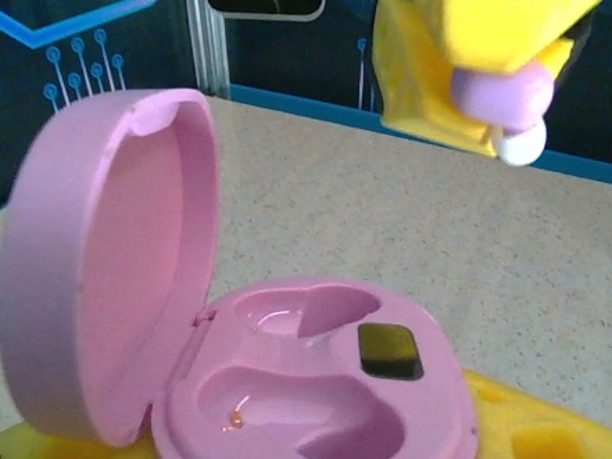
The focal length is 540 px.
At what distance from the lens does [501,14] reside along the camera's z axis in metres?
0.10

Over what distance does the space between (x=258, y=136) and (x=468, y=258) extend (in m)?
0.33

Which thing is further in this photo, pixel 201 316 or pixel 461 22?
pixel 461 22

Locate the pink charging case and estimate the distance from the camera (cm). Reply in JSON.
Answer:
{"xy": [308, 429], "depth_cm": 6.6}

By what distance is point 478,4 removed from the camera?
4.12 inches

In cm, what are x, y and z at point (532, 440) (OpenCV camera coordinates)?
(2.8, 2.6, 6.6)

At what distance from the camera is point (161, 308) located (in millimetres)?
87

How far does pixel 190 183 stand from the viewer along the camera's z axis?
0.310ft

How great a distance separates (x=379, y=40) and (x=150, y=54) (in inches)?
26.46

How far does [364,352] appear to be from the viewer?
73mm

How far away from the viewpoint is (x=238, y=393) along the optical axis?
6.9 cm

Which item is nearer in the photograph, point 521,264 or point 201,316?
point 201,316

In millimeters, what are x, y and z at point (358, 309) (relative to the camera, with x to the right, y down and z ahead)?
(9, 14, 94)

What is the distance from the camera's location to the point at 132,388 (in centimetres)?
6.7

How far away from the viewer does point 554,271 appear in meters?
0.49

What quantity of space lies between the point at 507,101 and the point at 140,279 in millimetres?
78

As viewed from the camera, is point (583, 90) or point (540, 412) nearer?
point (540, 412)

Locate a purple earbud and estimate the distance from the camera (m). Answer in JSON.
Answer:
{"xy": [501, 96], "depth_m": 0.108}

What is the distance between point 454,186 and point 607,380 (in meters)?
0.27
